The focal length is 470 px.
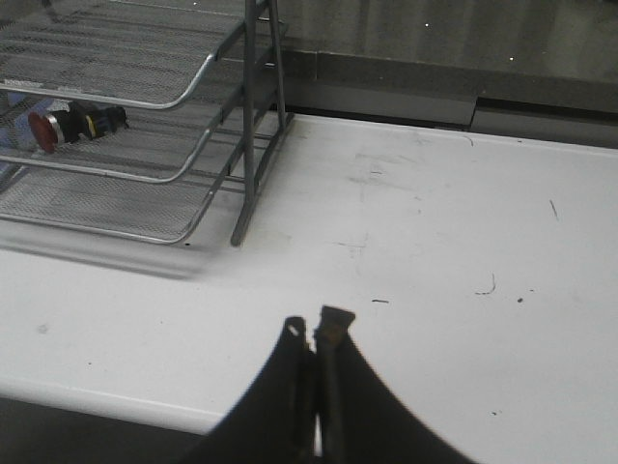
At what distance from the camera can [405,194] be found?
56.2cm

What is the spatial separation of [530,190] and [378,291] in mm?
263

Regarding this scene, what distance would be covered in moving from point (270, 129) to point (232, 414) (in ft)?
1.97

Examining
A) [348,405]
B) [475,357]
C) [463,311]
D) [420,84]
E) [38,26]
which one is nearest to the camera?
[348,405]

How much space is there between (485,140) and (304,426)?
2.146 ft

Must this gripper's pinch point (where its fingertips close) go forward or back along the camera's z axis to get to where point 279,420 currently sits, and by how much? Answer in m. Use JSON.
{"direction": "back", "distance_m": 0.045}

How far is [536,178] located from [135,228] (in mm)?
479

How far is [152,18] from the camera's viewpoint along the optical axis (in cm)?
53.5

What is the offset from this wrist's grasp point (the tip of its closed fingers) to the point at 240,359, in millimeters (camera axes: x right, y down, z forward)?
(-55, 78, 264)

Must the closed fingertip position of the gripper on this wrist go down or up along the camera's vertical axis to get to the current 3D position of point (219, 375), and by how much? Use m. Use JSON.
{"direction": "down", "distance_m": 0.087}

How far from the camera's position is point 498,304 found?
1.433 ft

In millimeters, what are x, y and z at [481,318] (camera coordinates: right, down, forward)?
(155, 86, 423)

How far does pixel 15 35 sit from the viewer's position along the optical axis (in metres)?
0.48

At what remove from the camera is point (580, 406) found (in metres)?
0.36

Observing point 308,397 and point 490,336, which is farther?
point 490,336

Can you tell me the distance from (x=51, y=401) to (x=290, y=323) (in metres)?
0.32

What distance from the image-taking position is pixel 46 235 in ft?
1.58

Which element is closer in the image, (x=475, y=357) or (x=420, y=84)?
(x=475, y=357)

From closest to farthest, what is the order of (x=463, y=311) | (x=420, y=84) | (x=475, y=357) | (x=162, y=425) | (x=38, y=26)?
(x=162, y=425) < (x=475, y=357) < (x=463, y=311) < (x=38, y=26) < (x=420, y=84)

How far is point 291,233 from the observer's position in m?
0.50

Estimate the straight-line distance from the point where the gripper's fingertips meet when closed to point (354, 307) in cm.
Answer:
31.6

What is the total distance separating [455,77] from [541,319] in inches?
13.42

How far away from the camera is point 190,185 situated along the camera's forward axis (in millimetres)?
551

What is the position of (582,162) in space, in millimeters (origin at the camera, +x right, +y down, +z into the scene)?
(364, -76, 631)

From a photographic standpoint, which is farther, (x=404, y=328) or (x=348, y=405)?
(x=404, y=328)

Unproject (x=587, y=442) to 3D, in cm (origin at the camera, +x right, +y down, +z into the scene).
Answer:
(20.0, 15.7, 33.9)

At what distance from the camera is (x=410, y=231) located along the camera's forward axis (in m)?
0.51
